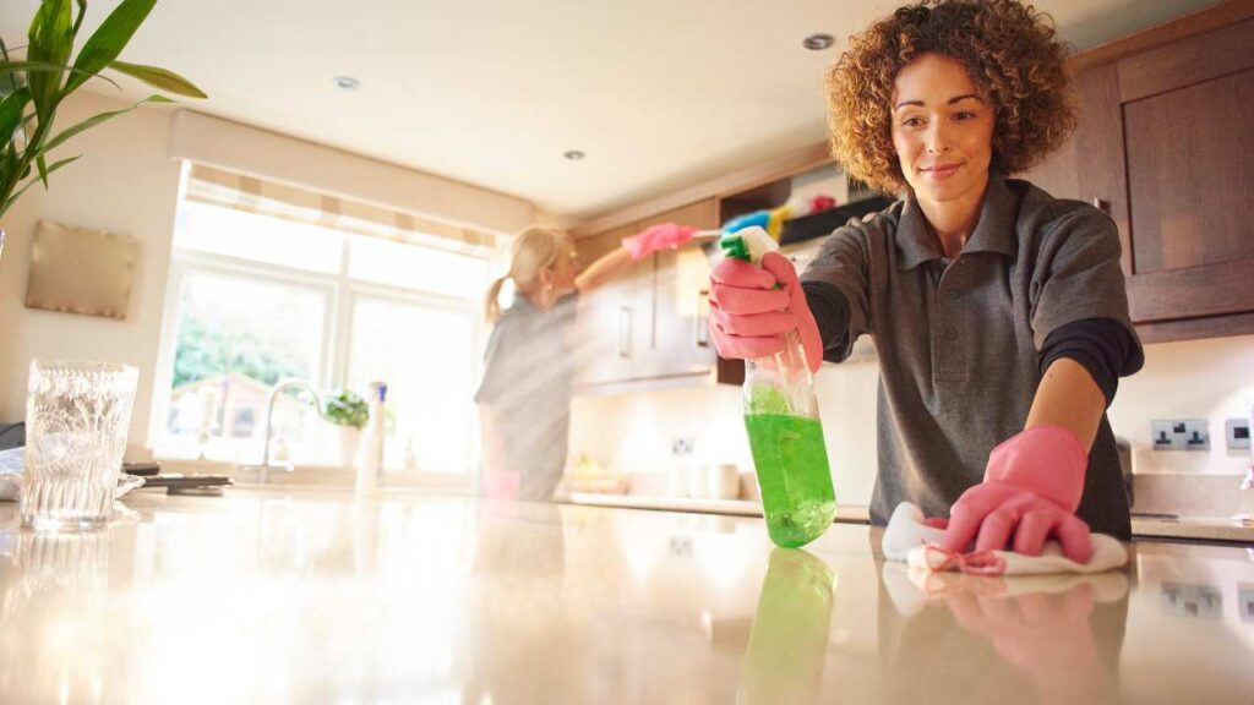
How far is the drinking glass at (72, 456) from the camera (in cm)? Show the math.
Edges: (84, 363), (72, 532)
Physical span: about 13.9 cm
Apparent span = sqrt((84 - 72)^2 + (532 - 363)^2) = 169 px
Focal length: about 830 px
Distance from the camera = focal length * physical span / apparent span = 830 * 13.9 / 169 = 68.3 cm
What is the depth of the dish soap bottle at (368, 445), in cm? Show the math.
Edges: (381, 381), (366, 496)
Physical span: about 33.7 cm
Apparent span = sqrt((381 - 366)^2 + (496 - 381)^2) = 116 px
Distance from the camera = focal length * physical span / apparent span = 830 * 33.7 / 116 = 241.1 cm
